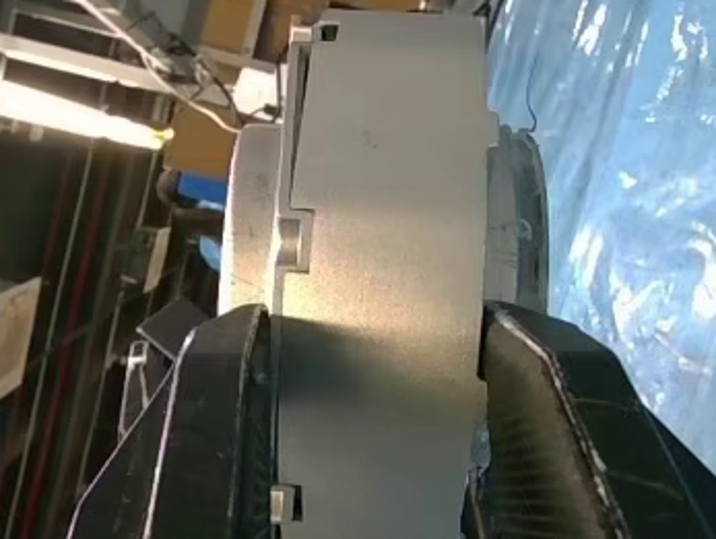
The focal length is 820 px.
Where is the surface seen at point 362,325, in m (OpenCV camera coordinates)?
(0.000, 0.007, 0.096)

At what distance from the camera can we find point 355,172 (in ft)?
0.324

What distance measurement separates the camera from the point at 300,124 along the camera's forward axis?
0.341 feet

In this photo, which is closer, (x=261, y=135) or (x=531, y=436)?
(x=531, y=436)

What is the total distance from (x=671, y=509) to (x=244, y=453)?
0.034 metres

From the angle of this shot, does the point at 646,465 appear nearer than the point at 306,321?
Yes

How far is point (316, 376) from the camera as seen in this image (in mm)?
97

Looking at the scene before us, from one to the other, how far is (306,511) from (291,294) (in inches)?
1.12

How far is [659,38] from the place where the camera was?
46.3 centimetres

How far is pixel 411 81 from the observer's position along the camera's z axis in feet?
0.345

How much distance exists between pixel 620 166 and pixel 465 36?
1.246 feet

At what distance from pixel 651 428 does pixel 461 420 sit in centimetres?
2.9

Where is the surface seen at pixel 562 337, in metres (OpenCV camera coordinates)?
(0.020, 0.007, 0.085)

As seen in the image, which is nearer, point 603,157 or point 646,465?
point 646,465

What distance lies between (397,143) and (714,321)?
0.257 meters

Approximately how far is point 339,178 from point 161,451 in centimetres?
4.2

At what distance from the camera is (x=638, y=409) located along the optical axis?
0.075 m

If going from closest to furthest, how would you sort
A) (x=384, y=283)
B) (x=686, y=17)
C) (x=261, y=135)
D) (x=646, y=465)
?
(x=646, y=465), (x=384, y=283), (x=261, y=135), (x=686, y=17)

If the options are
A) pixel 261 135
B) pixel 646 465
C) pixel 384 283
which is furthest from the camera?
pixel 261 135

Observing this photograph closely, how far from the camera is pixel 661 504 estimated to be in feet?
0.218

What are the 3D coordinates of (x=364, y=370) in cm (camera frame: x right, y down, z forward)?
(0.1, 1.2, 9.7)

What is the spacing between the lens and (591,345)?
0.271ft

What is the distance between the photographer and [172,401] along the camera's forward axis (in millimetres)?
74
